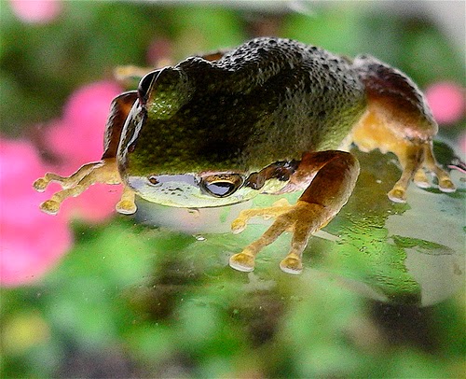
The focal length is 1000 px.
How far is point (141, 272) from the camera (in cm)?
9.2
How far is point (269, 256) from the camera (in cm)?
9.2
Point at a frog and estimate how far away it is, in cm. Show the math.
Position in the image: (261, 138)
Edge pixels: (34, 183), (436, 123)
Size in the image = sqrt((436 - 34)^2 + (183 - 123)^2) = 406 px
True size: about 3.9 cm
Depth = focal length * true size / size in the image = 1000 * 3.9 / 406 = 9.6 cm
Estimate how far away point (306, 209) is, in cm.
9.4
